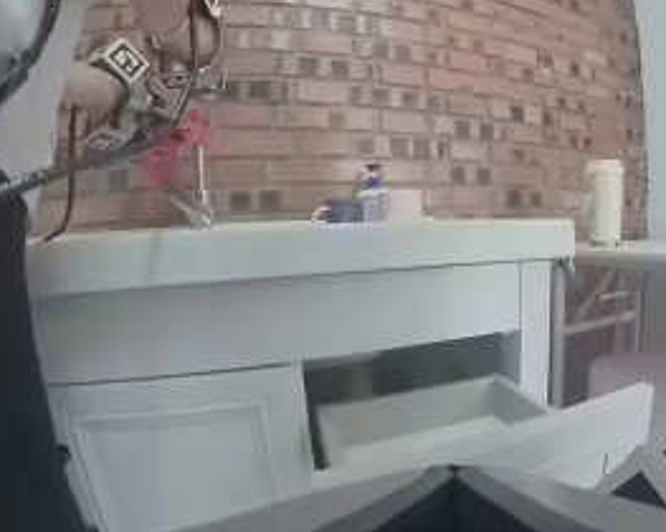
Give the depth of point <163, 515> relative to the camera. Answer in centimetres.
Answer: roughly 40.5 cm
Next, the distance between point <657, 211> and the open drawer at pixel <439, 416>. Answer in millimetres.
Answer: roughly 1200 mm
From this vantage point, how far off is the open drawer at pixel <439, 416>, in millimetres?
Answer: roughly 463 mm
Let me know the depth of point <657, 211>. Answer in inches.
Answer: roughly 40.0 in
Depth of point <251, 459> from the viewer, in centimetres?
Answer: roughly 41.7 cm
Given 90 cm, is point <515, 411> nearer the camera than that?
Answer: yep
